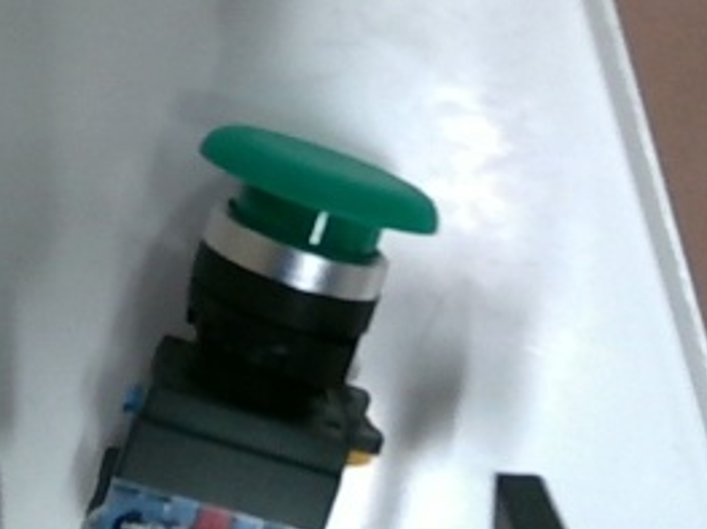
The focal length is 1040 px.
How long is the green cap, measured along its longest visible side?
~33 mm
